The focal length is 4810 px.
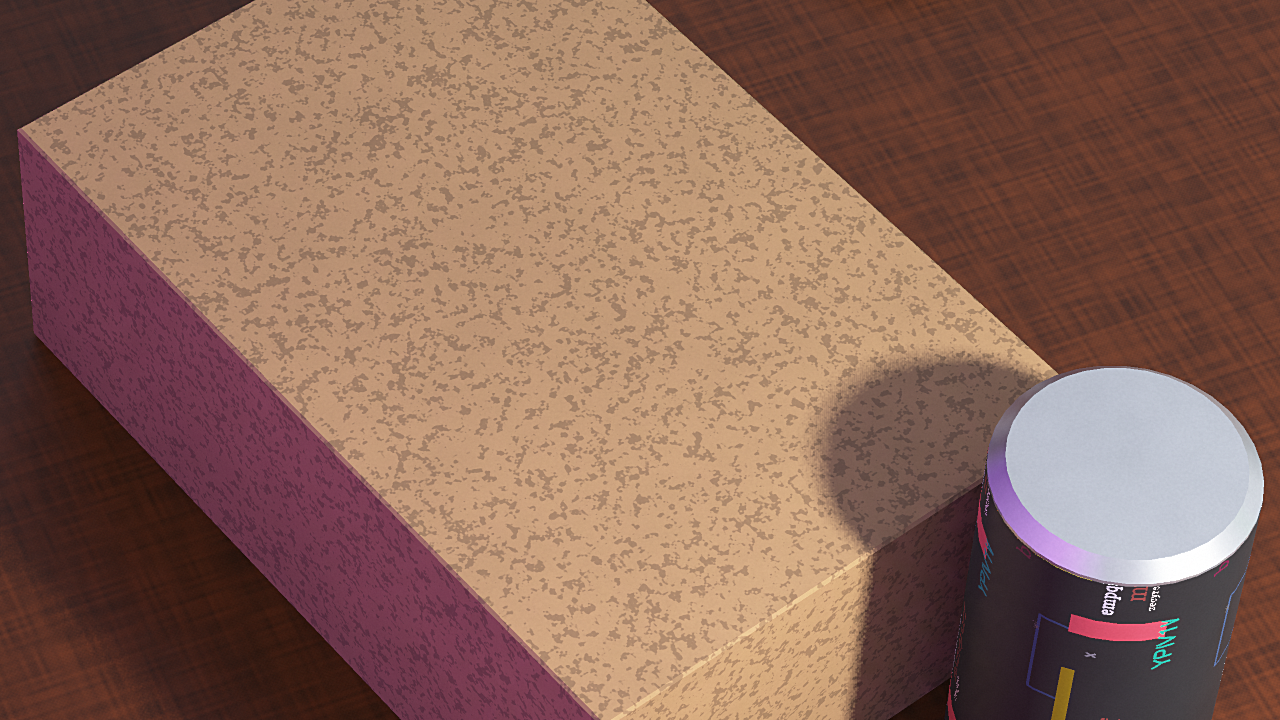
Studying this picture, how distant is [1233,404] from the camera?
4.297 feet

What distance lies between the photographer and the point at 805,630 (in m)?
1.17

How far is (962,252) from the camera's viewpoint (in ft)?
4.40

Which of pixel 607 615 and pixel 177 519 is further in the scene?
pixel 177 519

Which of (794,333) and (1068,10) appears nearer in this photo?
(794,333)

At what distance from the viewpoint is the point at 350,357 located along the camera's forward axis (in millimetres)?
1198

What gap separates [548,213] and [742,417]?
82 mm

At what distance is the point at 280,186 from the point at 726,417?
135mm

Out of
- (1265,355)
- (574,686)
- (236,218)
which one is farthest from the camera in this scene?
(1265,355)

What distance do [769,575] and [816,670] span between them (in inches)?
1.54

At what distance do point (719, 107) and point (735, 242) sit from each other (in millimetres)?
47

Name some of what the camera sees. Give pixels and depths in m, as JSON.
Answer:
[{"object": "can", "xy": [1106, 552], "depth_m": 1.122}]

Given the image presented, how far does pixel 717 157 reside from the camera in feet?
4.09

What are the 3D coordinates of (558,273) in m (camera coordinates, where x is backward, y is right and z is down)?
(-1.219, -0.021, -0.022)

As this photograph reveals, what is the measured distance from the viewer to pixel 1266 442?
1302mm

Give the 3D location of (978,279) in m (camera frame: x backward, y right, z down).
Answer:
(-1.334, 0.094, -0.022)

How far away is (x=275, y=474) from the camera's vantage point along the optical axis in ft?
3.99

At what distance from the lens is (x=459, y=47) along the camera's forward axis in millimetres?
1267
